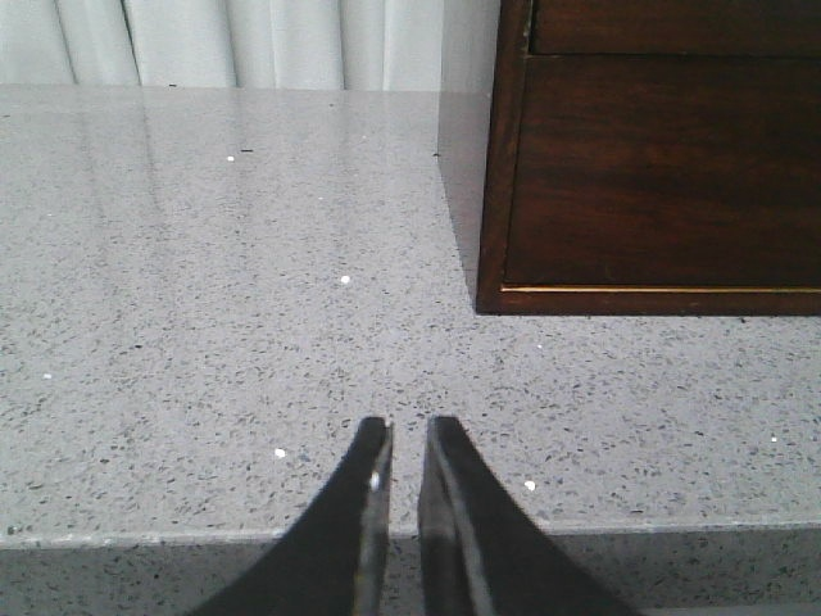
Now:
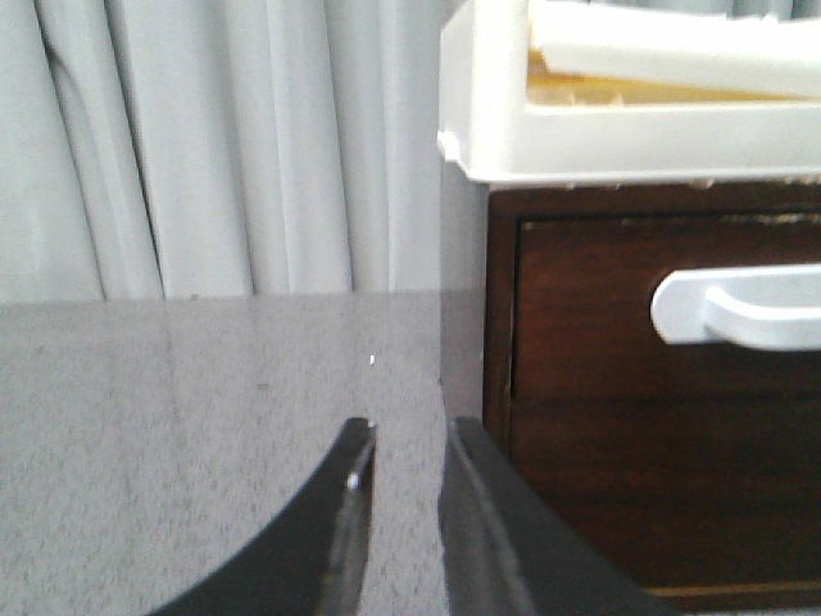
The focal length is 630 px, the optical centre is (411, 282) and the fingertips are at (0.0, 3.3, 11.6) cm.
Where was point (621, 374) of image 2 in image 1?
[661, 21]
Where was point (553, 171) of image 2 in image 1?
out of view
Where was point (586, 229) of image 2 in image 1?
out of view
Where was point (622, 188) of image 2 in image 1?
out of view
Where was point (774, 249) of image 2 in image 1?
out of view
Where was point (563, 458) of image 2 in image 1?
[580, 129]
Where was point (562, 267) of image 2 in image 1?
out of view
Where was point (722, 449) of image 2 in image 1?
[760, 126]
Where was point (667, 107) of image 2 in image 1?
out of view
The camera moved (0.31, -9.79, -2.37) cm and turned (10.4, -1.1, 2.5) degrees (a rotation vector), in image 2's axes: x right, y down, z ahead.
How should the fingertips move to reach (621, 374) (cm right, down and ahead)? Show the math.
Same point in image 1: (661, 21)
Lens distortion: small
Without the rotation = (661, 21) rotated by (-10.4, 1.1, -2.5) degrees = (652, 135)
Parallax in y = 135 - 374 = -239 px
Pixels from centre = 135 - 282 = -147 px
Depth = (focal length * move down - pixels from centre * move ahead) / parallax = (630 * (-9.79) - (-147) * (-2.37)) / (-239) = (-6167.7 - 348.39) / (-239) = -6516.09 / (-239) = 27.3 cm
Right of the camera = (x - centre x) * depth / focal length = (621 - 411) * 27.3 / 630 = 9.1 cm
Down from the camera = (y - centre y) * depth / focal length = (374 - 282) * 27.3 / 630 = 4.0 cm
From the fingertips = (right, down, depth) - fingertips = (9.1, 4.0, 27.3) - (0.0, 3.3, 11.6) = (9.1, 0.7, 15.7) cm
Between the fingers? no
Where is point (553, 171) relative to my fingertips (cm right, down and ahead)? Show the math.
Same point in image 1: out of view, so can't triangulate
Depth ~ 25.6 cm
Right of the camera = (x - centre x) * depth / focal length = (553 - 411) * 25.6 / 630 = 5.8 cm
Down from the camera = (y - centre y) * depth / focal length = (171 - 282) * 25.6 / 630 = -4.5 cm
From the fingertips = (right, down, depth) - fingertips = (5.8, -4.5, 25.6) - (0.0, 3.3, 11.6) = (5.8, -7.8, 14.0) cm
Between the fingers? no
